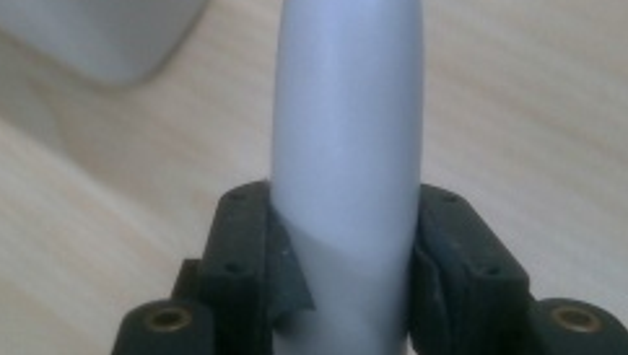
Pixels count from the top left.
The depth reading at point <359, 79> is 9 centimeters.
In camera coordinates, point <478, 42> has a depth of 24 centimeters.
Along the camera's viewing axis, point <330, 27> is 9 centimeters out.
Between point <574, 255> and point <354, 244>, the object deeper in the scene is point <574, 255>.
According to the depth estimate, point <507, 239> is 21 centimeters from the camera.
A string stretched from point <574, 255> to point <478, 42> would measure 9 centimeters.
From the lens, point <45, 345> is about 20 centimeters away.
